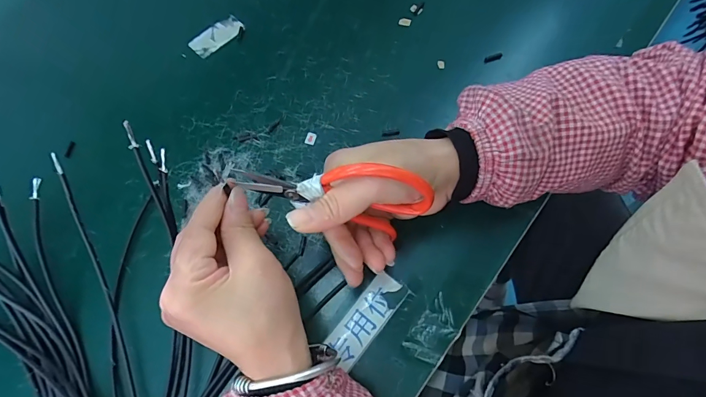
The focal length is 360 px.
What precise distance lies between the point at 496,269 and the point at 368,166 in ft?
0.537

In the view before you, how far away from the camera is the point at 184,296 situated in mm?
192

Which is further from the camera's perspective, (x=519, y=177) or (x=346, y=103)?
(x=346, y=103)

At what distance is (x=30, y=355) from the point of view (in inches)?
10.77

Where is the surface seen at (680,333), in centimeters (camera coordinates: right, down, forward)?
(17.6, 7.3, 20.0)

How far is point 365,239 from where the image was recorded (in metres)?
0.260

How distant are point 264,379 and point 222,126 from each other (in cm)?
24.0

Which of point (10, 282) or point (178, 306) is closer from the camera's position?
point (178, 306)

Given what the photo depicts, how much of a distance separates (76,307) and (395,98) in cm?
33.7

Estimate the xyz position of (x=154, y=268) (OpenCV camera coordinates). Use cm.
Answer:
(-17.0, 6.0, 30.9)

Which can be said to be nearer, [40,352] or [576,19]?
[40,352]

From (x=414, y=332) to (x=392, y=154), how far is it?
0.143 meters

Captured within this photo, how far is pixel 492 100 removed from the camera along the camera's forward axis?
24.7 cm

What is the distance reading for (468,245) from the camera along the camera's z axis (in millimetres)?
318

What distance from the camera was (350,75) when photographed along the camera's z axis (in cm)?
36.7

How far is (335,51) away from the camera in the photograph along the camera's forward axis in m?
0.380

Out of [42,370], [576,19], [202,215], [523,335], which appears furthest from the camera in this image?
[576,19]

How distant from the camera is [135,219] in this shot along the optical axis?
31.9 cm

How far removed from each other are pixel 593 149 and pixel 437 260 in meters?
0.140

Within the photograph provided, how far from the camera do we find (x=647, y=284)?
0.736 ft

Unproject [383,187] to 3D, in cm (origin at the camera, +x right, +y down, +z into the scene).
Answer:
(1.8, -0.7, 21.3)

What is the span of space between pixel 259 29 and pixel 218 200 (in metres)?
0.254

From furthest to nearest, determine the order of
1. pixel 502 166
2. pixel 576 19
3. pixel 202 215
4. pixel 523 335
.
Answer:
pixel 576 19, pixel 523 335, pixel 502 166, pixel 202 215
